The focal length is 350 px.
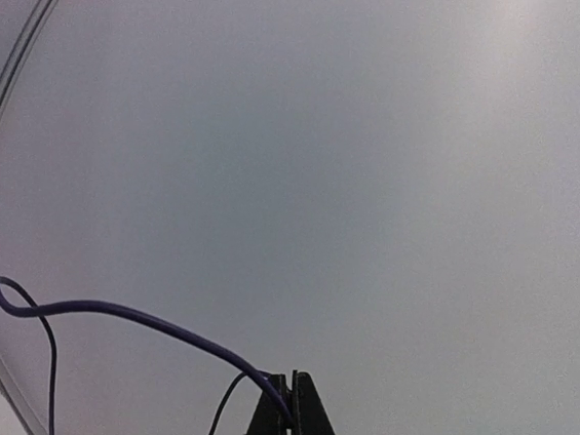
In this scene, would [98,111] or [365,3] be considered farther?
[98,111]

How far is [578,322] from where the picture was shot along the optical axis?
0.612 ft

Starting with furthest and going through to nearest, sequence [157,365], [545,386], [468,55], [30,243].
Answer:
[30,243]
[157,365]
[468,55]
[545,386]

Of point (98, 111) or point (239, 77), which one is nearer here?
point (239, 77)

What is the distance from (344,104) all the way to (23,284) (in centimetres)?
48.5

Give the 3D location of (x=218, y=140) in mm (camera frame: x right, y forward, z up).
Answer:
(-63, 301, 68)

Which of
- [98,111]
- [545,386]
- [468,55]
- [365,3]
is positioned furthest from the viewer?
[98,111]

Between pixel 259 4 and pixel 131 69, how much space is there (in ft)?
0.546

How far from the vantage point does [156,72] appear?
34.0cm

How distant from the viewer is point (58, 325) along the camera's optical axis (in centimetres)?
36.4

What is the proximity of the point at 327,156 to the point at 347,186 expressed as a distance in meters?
0.028

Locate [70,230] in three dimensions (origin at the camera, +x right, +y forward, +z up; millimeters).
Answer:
(-261, 366, -17)

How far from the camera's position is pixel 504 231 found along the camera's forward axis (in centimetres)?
21.4

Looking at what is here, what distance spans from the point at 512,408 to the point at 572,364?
5.4 cm

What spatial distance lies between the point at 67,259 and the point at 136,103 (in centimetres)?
20.1

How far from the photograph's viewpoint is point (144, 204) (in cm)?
32.5

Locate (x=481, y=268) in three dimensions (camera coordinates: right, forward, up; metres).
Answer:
(0.132, 0.218, -0.035)

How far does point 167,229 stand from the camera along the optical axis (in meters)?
0.311

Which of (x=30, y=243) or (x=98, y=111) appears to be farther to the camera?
(x=30, y=243)

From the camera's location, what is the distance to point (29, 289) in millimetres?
396

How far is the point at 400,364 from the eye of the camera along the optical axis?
0.755 feet

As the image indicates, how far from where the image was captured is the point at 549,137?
0.206 m

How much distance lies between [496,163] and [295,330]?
0.631 ft
